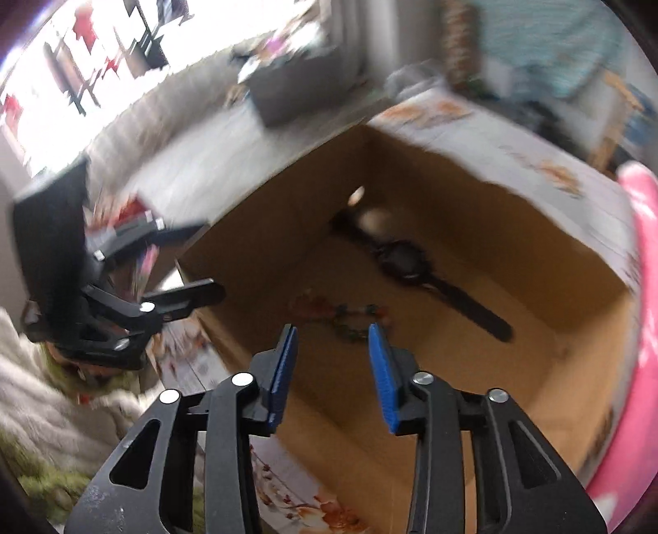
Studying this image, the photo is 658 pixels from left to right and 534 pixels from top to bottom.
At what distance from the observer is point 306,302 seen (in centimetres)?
25.7

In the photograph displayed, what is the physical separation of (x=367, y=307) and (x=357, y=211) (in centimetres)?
12.1

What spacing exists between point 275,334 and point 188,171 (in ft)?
5.100

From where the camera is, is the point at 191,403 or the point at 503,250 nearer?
the point at 191,403

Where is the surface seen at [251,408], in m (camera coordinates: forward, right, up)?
(0.066, -0.026, -0.042)

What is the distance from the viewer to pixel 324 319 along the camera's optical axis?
0.810 feet

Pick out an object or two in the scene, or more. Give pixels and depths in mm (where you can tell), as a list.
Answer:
- watch (411, 263): 247 mm
- bead bracelet (341, 314)

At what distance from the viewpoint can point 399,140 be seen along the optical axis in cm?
21.3

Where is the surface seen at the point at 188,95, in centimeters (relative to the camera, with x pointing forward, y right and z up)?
(156.1, -131.9, 155.8)

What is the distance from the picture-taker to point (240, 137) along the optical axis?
54.26 inches

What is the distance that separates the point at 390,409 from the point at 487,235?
206 millimetres

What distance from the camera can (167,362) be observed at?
248 mm

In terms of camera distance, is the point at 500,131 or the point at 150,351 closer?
the point at 150,351

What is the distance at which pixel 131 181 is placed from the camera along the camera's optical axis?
1.547 m

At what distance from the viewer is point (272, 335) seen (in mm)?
247

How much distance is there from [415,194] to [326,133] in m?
1.176

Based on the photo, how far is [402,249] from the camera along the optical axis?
25.7 centimetres

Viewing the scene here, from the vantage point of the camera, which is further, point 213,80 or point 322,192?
point 213,80
